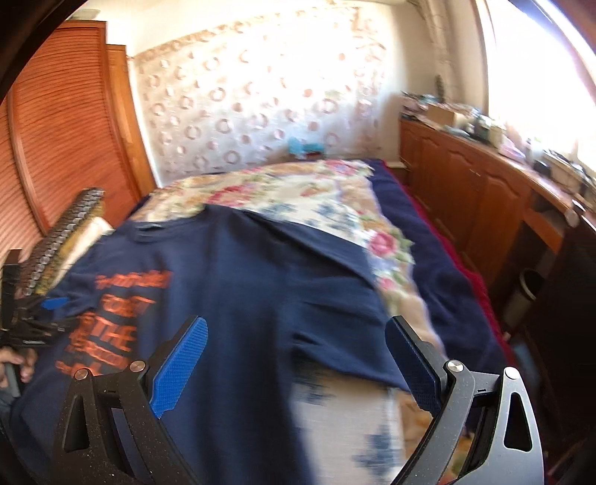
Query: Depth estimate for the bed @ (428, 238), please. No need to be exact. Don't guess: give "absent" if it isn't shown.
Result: 63 centimeters.
